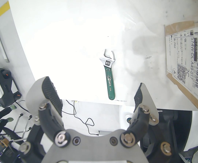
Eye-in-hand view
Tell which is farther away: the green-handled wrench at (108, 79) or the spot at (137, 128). The green-handled wrench at (108, 79) is farther.
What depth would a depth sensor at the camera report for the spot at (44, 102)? Around 8.8 centimetres.
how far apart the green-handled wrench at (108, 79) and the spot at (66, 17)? About 20.9 centimetres, straight-line.
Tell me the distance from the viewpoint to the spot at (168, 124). I'd estimate 61.6 centimetres.
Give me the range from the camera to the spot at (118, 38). That's 21.4 centimetres.
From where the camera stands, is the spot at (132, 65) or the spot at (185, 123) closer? The spot at (132, 65) is closer to the camera.
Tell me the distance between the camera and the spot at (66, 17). I'd say 22.8 centimetres.
